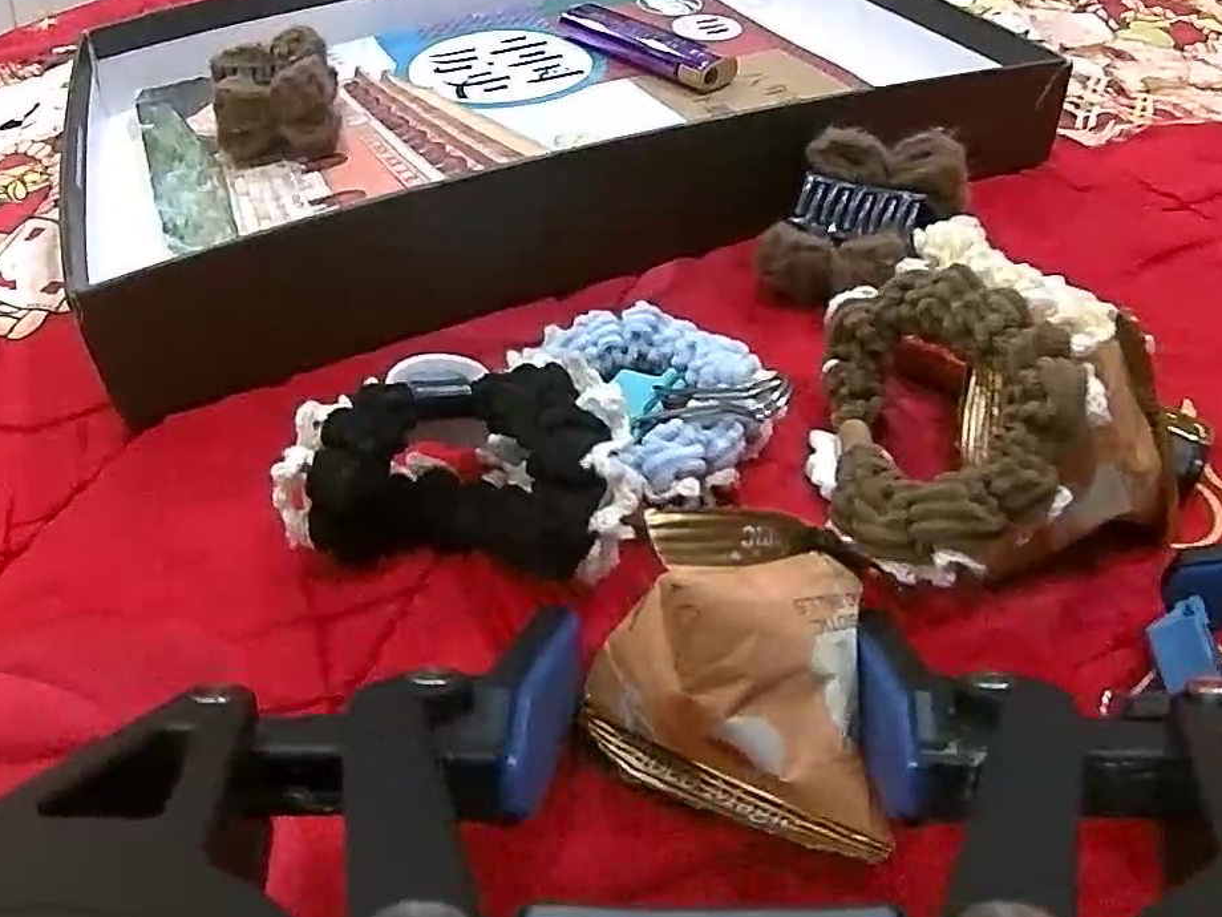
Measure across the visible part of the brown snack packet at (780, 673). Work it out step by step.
True span ≈ 3.6 cm
Endpoints: (729, 780), (834, 561)
Apparent span = √((834 - 729)² + (780 - 561)²) = 243 px
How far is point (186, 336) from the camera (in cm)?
20.9
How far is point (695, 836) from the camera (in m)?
0.149
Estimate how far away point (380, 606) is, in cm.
18.2
